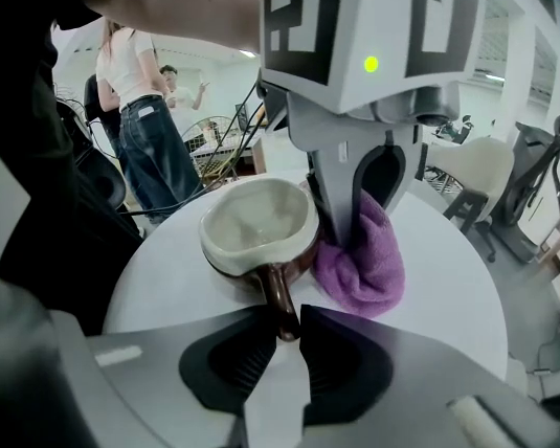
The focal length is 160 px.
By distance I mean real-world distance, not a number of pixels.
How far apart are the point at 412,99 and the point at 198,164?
1619mm

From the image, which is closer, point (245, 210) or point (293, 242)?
point (293, 242)

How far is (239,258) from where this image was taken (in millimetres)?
102

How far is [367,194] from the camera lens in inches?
4.36

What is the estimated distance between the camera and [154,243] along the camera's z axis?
22.5 centimetres

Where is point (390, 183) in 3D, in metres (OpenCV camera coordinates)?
(0.083, -0.031, 0.101)

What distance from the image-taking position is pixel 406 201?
0.209 meters

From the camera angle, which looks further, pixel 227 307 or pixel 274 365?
pixel 227 307

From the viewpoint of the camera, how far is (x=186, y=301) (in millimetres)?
145

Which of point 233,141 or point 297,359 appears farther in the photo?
point 233,141

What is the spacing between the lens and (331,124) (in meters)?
0.060

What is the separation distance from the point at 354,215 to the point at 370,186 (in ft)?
0.125

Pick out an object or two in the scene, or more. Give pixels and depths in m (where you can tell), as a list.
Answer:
- counter (449, 283)
- mug (256, 223): 0.144 m

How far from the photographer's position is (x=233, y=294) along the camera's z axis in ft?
0.485

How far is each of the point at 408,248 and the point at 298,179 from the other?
8.64 inches

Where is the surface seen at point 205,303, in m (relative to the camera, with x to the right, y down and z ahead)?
(-0.076, 0.079, 0.143)

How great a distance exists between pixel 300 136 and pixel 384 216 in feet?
0.281

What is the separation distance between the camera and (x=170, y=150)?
2.267 feet
